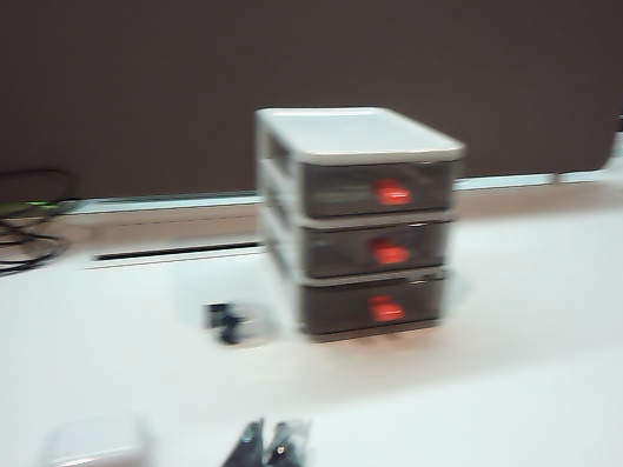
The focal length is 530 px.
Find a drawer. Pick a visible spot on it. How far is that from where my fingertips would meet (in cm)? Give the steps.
Where the fingertips would meet: at (268, 440), depth: about 9.5 cm
Drawer: at (419, 186), depth: about 40.9 cm
Forward = object depth - fingertip depth = 40.9 - 9.5 = 31.4 cm
Right of the fingertips: about 8.5 cm
Down from the fingertips: about -6.8 cm
Distance = sqrt(forward^2 + right^2 + down^2) = sqrt(31.4^2 + 8.5^2 + (-6.8)^2) = 33.2 cm
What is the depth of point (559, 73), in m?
0.76
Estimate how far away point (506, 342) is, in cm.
44.4
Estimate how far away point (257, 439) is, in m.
0.33
